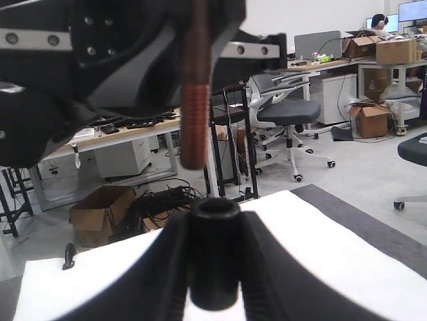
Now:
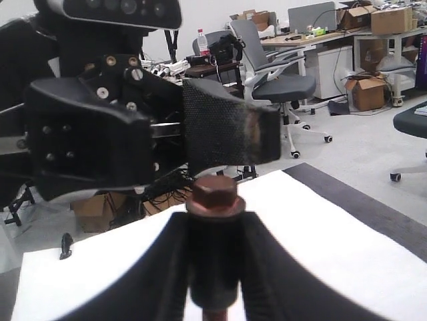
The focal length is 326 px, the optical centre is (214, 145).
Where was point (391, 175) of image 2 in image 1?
[395, 203]
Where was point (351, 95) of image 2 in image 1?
[354, 122]
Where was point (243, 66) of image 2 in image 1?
[249, 88]
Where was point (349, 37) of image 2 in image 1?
[353, 65]
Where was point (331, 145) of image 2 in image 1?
[334, 170]
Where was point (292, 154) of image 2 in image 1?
[295, 177]
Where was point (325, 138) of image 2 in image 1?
[329, 163]
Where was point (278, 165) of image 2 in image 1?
[282, 187]
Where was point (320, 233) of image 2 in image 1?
[330, 254]
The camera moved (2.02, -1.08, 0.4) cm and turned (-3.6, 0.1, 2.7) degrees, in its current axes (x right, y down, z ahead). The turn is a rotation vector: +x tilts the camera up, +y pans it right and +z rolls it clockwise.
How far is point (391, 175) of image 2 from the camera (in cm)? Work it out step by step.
Match in image 1: (395, 203)
Lens distortion: small
Corrected for the turn = (395, 203) rotated by (3.6, -0.1, -2.7) degrees = (395, 174)
Shift in x = 395 - 391 = 4 px, too small to triangulate
Depth: about 199.8 cm
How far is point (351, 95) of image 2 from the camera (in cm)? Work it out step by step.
Match in image 1: (354, 122)
Lens distortion: small
Corrected for the turn = (354, 122) rotated by (3.6, -0.1, -2.7) degrees = (353, 95)
Shift in x = 353 - 351 = 2 px, too small to triangulate
Depth: about 331.7 cm
